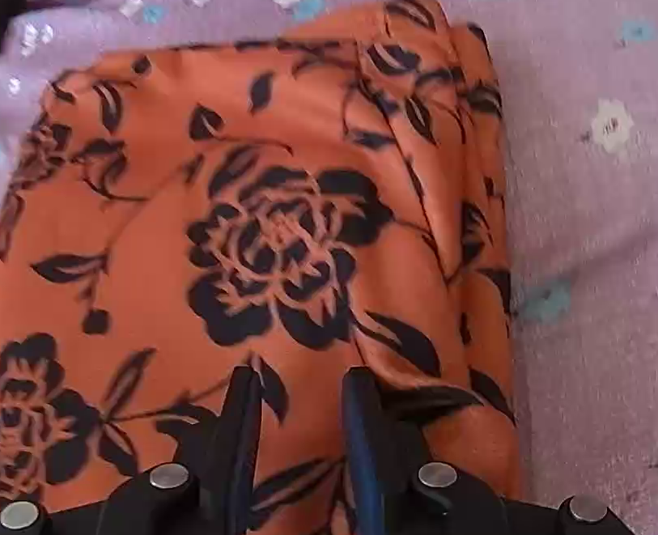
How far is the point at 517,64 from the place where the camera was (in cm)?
22.1

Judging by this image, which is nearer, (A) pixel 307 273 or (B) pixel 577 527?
(B) pixel 577 527

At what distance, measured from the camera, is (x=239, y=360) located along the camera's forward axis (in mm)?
149

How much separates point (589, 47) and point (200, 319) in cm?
22.3

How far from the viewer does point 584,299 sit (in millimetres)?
166

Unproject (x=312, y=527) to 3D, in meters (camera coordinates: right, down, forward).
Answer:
(-0.003, 0.065, 0.112)

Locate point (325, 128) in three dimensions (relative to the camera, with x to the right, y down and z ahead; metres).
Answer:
(-0.001, -0.051, 0.177)

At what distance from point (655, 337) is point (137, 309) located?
0.605 feet

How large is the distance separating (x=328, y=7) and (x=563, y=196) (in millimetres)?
191

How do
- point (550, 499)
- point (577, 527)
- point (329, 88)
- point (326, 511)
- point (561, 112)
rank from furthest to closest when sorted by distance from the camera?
point (561, 112) > point (329, 88) > point (550, 499) > point (326, 511) > point (577, 527)

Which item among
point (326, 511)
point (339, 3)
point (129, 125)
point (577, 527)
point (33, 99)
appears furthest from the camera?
point (33, 99)

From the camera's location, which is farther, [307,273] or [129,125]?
[129,125]

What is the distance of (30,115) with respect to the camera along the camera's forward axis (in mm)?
351

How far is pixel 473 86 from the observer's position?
0.642 ft

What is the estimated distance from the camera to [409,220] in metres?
0.15

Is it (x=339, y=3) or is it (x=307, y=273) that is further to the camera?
(x=339, y=3)

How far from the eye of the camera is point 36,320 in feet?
0.55

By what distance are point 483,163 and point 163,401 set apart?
5.54 inches

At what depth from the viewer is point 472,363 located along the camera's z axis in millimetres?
139

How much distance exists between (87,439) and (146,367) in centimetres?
3.2

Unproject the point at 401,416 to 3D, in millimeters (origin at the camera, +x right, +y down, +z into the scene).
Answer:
(19, 38, 124)

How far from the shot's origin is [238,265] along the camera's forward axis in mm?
164

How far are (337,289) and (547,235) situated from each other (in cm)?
9.2
